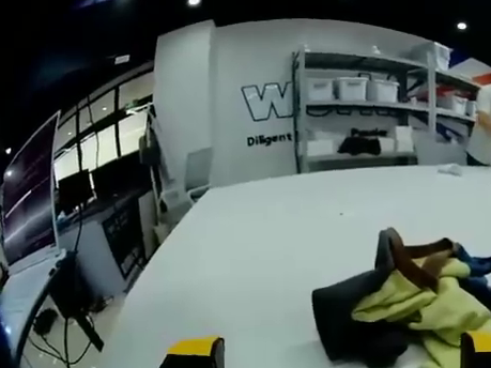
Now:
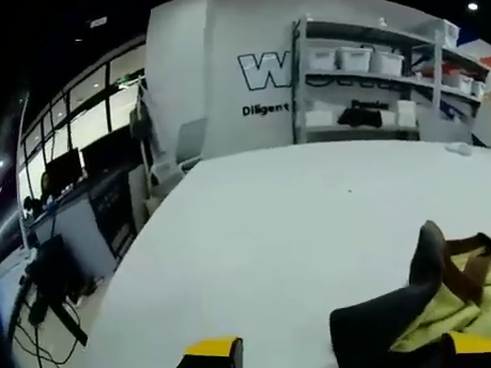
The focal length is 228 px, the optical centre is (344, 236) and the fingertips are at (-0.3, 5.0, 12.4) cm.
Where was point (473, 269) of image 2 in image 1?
[431, 264]
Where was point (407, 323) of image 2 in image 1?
[363, 296]
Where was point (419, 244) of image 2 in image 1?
[379, 243]
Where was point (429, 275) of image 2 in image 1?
[381, 263]
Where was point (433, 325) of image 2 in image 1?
[394, 305]
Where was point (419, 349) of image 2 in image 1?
[379, 321]
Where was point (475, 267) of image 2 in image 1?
[433, 263]
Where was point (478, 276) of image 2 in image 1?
[435, 269]
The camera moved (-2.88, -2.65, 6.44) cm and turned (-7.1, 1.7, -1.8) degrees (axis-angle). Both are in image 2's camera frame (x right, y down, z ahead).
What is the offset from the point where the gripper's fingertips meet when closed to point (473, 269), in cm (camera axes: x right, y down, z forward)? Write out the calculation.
In image 1: (431, 264)
Lens distortion: too large to triangulate
Depth by eye ≈ 18.7 cm
Right of the camera ≈ 12.1 cm
Down from the camera ≈ 3.0 cm
From the fingertips = (right, down, depth) - fingertips = (12.1, 3.0, 18.7) - (-0.3, 5.0, 12.4) = (12.4, -2.0, 6.3) cm
If I closed now, would that point be between the fingertips? no
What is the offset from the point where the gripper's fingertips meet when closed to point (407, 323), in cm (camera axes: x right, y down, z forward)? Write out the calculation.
In image 1: (363, 296)
Lens distortion: too large to triangulate
Depth by eye ≈ 13.3 cm
Right of the camera ≈ 4.0 cm
Down from the camera ≈ 5.5 cm
From the fingertips = (right, down, depth) - fingertips = (4.0, 5.5, 13.3) - (-0.3, 5.0, 12.4) = (4.3, 0.5, 0.9) cm
If I closed now, would that point be between the fingertips? maybe
